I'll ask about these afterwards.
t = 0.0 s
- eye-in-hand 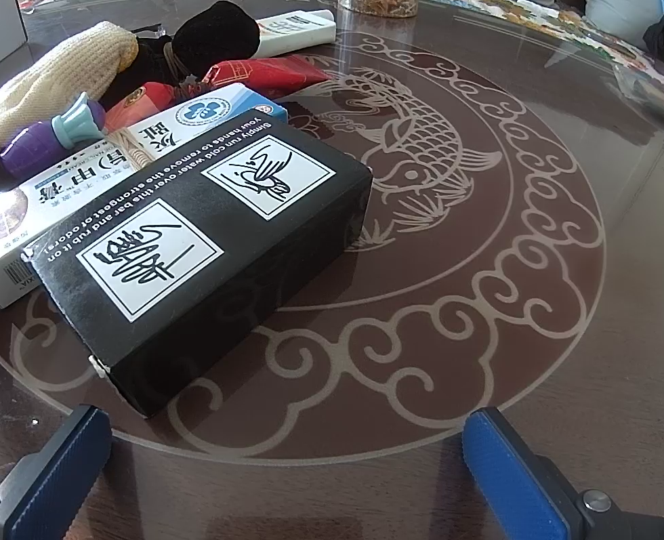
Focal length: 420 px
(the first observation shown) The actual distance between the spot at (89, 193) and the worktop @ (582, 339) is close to 19.3 cm.
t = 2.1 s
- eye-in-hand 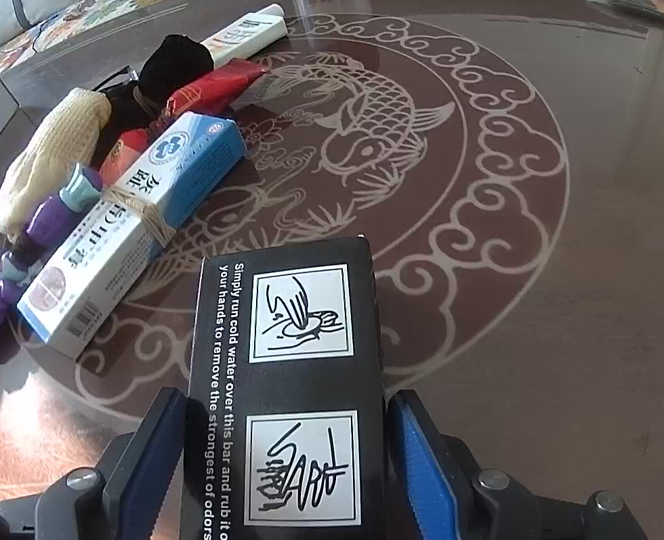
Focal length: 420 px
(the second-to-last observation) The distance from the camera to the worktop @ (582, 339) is 14.0 cm.
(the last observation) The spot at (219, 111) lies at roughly 23.2 cm from the camera.
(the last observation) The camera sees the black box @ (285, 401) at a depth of 10.7 cm.
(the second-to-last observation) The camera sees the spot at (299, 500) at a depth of 9.9 cm.
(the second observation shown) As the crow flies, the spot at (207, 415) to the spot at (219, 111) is 18.8 cm.
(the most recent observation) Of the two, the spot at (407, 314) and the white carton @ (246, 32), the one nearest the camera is the spot at (407, 314).
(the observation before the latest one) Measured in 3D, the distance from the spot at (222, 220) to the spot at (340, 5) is 36.4 cm.
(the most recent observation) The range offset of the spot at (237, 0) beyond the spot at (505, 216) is 20.5 cm.
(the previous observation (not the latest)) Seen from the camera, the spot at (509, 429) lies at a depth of 9.5 cm.
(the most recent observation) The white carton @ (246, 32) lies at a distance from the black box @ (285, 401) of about 28.9 cm.
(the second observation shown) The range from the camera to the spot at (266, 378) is 11.1 cm.
